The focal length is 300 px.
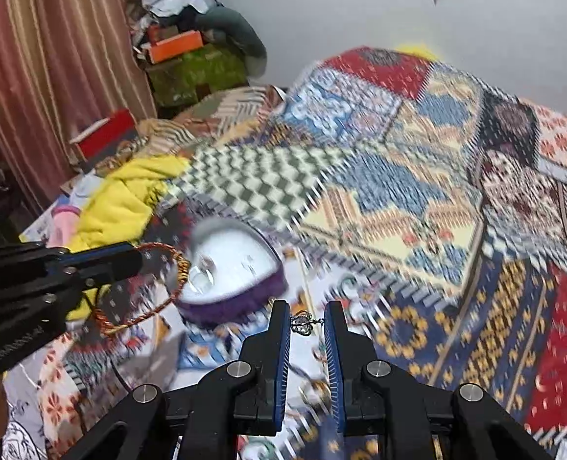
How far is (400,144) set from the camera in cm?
50.8

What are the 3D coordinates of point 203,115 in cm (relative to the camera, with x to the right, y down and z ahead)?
(-30.8, -43.7, 107.3)

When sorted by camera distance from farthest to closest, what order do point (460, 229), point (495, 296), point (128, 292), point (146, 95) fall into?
point (146, 95), point (128, 292), point (460, 229), point (495, 296)

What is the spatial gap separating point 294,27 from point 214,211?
1481 mm

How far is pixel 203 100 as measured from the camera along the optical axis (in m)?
1.172

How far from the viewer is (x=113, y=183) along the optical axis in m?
0.517

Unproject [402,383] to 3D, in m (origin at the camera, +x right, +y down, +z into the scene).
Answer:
(0.031, 0.041, 0.069)

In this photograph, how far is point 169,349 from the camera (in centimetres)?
22.4

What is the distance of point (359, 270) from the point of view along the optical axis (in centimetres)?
25.8

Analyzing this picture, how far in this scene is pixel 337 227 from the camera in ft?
0.938

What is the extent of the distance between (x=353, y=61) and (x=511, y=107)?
0.388 metres

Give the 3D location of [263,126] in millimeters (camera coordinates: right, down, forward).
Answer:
(-41, -201, 562)

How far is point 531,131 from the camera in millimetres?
453

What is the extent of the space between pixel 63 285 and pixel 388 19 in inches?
59.34

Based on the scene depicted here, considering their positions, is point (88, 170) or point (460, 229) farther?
point (88, 170)

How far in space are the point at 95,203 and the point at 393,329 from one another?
1.810ft

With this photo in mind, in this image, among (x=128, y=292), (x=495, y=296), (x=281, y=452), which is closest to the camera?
(x=281, y=452)

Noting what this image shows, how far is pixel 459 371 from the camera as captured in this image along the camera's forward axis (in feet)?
0.617

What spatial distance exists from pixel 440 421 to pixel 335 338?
0.044 metres

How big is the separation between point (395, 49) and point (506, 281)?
1.366m

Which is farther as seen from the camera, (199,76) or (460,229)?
(199,76)

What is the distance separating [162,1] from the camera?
121.4 centimetres

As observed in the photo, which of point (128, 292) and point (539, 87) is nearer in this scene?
point (128, 292)
